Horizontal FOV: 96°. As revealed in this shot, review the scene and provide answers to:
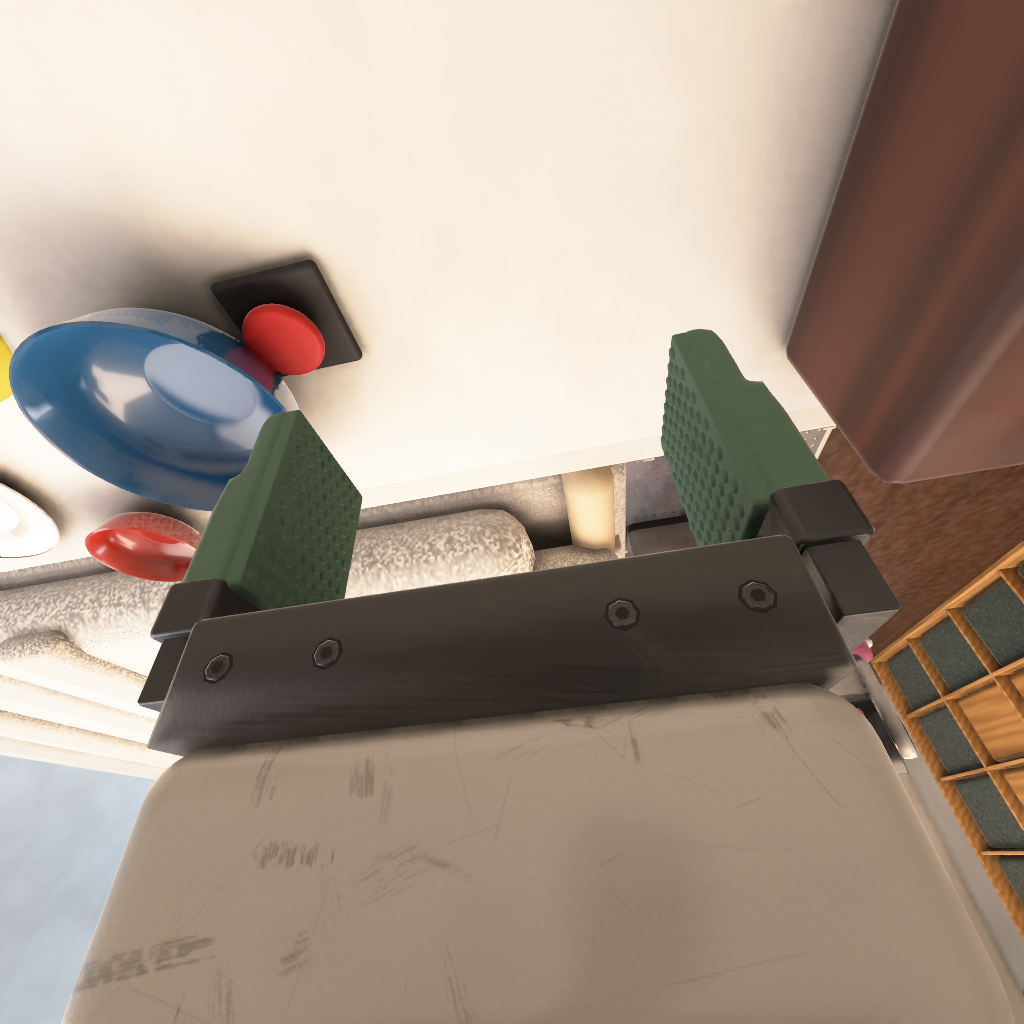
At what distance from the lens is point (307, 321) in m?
0.258

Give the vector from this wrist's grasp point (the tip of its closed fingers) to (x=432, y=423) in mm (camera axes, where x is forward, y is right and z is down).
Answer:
(226, -56, -45)

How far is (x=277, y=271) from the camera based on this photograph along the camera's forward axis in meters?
0.252

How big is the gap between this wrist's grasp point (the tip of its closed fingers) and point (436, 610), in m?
0.072

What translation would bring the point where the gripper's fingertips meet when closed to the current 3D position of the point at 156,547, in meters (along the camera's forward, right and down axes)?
(0.315, -0.340, 0.058)

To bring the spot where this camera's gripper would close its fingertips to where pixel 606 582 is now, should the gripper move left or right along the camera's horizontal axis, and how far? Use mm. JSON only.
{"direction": "right", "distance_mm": 19}

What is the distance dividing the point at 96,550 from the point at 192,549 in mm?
70

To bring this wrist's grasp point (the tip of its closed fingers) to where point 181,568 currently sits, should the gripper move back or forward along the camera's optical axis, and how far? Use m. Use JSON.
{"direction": "forward", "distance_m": 0.322}

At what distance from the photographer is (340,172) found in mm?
225

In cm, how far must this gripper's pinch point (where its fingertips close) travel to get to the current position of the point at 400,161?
18.1

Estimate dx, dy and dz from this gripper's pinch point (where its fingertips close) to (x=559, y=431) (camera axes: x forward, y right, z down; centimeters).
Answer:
(24.1, 4.4, -4.1)

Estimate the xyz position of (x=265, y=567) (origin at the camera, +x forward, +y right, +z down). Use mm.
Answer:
(95, -51, 12)

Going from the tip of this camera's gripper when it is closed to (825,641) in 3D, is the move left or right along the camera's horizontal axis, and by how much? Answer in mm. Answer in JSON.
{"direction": "right", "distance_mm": 44}

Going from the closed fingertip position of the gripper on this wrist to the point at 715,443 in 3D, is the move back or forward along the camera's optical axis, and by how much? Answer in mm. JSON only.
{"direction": "back", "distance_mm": 38}

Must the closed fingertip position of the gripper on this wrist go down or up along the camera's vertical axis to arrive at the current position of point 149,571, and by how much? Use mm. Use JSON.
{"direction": "down", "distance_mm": 81}

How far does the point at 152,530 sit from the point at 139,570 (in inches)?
3.43

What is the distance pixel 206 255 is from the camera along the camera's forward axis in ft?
0.822

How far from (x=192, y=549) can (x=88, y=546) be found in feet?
0.247

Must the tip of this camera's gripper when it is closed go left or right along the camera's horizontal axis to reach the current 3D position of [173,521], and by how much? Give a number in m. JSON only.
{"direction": "left", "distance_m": 0.294}

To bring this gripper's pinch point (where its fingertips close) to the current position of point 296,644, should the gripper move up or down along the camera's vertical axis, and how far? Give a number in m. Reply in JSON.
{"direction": "down", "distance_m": 0.044}
